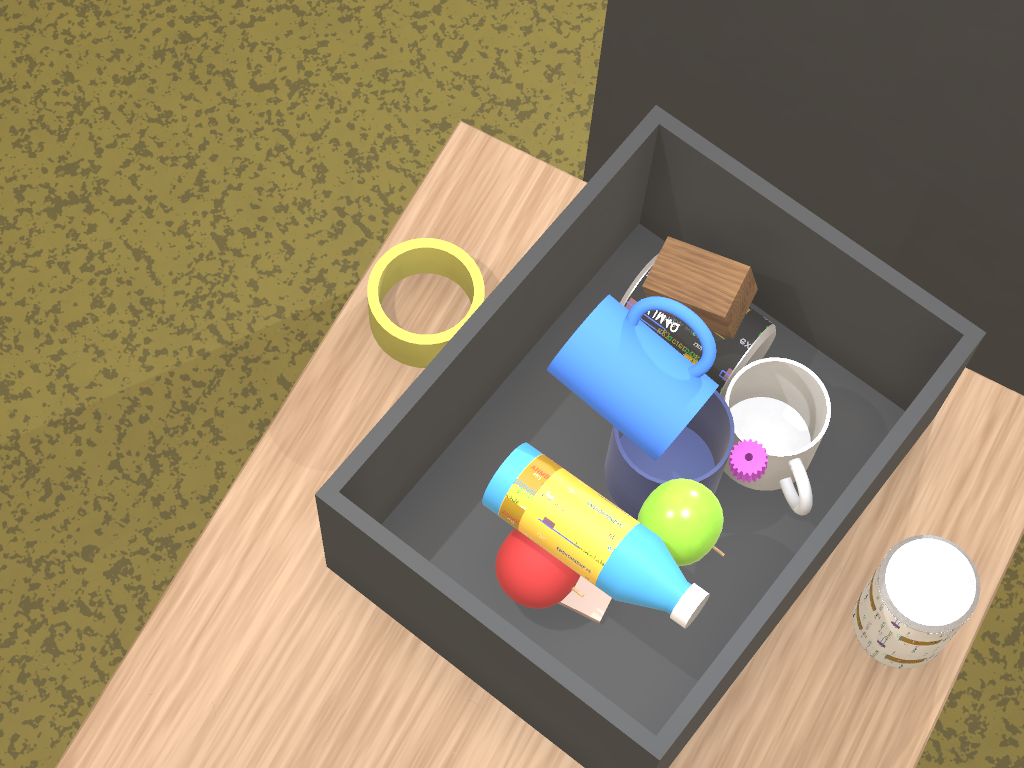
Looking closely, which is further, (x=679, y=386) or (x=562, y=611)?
(x=562, y=611)

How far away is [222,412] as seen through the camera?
2.445m

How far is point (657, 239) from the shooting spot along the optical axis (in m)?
1.725

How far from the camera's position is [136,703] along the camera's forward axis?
1.567m

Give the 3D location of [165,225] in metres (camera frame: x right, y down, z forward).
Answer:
(-0.420, -0.192, 2.534)

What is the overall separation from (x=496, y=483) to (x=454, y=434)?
0.162 metres

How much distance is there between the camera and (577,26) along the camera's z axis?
2.659 metres

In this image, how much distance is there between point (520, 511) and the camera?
1484mm

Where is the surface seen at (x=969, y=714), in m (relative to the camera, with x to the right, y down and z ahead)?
(0.512, 0.370, 2.338)

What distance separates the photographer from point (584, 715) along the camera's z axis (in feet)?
4.705

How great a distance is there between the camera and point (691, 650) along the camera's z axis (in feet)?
5.230

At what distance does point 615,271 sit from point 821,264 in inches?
7.91

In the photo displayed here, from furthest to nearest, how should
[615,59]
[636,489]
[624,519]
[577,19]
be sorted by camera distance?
[577,19] → [615,59] → [636,489] → [624,519]

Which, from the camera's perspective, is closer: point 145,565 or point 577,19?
point 145,565

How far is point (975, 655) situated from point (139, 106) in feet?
3.956

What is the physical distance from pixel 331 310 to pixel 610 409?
1.033 metres

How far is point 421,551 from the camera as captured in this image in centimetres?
161.7
